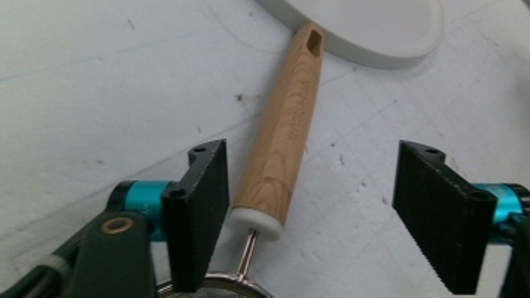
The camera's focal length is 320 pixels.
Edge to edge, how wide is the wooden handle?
21mm
